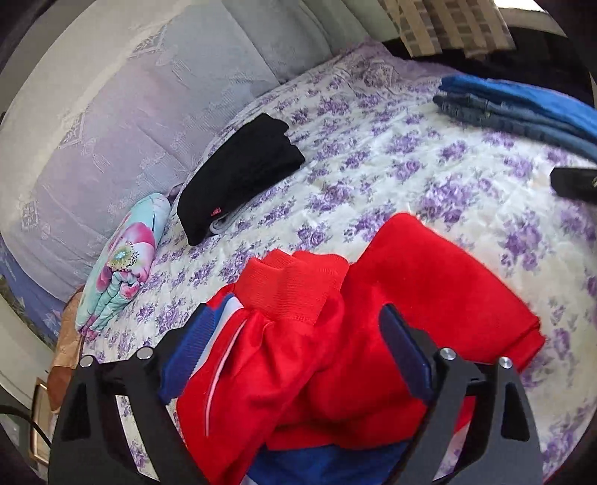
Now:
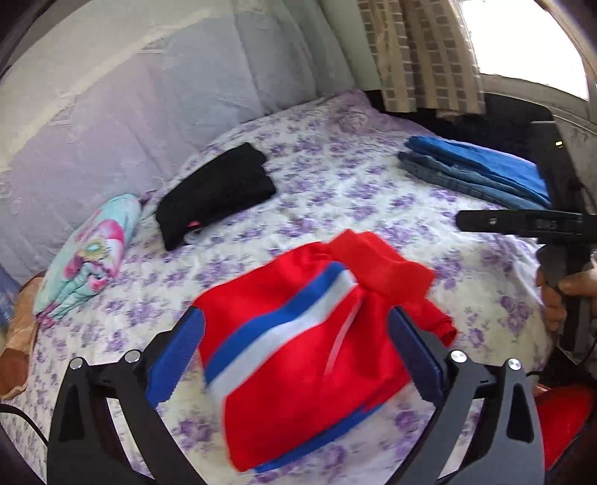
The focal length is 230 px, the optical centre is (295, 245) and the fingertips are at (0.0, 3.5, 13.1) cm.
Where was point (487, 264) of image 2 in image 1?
[567, 230]
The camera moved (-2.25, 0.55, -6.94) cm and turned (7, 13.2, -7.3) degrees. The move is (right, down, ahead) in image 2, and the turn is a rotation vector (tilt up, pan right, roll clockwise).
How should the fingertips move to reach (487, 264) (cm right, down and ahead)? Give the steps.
In image 1: (567, 230)
Lens distortion: too large to triangulate
Depth ≈ 20.0 cm
Right of the camera ≈ 22.6 cm
Down from the camera ≈ 2.2 cm
Offset = (right, down, depth) − fingertips = (22.6, 2.2, 20.0) − (0.0, 3.5, 13.1) = (22.6, -1.3, 6.9) cm
Between the fingers? no
